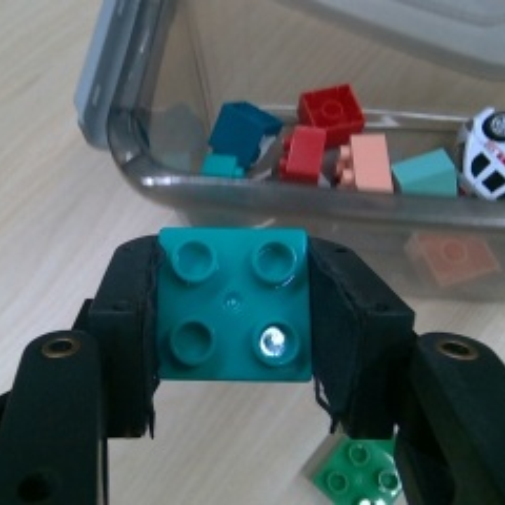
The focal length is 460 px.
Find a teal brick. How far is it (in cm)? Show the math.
Position in the image: (232, 276)
Edge pixels: (233, 230), (233, 379)
Size in the image = 379 - 230 = 149 px
Real size ~ 3.4 cm
Distance from the camera = focal length * real size / size in the image = 460 * 3.4 / 149 = 10.5 cm
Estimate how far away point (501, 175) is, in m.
0.24
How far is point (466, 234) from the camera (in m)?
0.14
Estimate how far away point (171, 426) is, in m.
0.25
